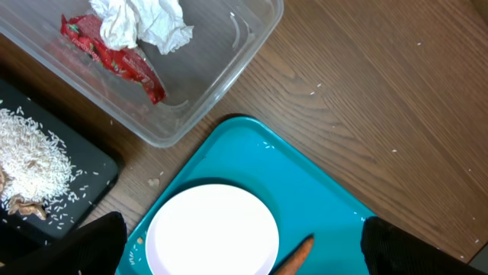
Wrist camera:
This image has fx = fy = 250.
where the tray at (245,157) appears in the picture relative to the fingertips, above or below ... above
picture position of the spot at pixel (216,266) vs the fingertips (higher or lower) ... lower
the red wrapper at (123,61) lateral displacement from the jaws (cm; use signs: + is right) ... -13.8
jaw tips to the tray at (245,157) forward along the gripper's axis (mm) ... 235
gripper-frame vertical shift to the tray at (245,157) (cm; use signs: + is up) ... -10.8
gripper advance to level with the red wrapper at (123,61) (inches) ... 8.6
